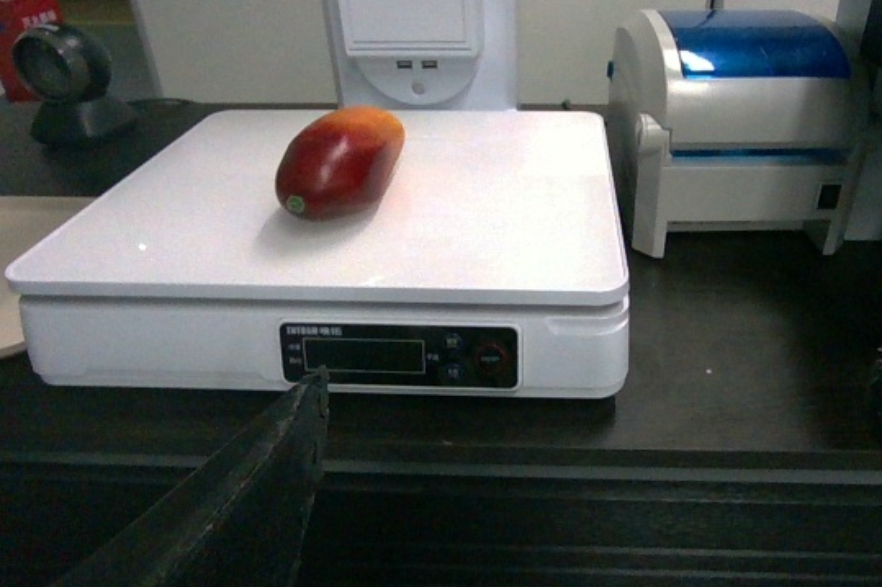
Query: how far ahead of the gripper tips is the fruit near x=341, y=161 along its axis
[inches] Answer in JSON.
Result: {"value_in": 11.0}
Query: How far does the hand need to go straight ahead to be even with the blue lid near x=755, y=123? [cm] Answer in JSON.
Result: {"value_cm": 38.9}
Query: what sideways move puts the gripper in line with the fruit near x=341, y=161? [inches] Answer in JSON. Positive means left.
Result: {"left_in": 4.8}
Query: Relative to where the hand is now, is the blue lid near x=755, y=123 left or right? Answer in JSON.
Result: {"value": "right"}
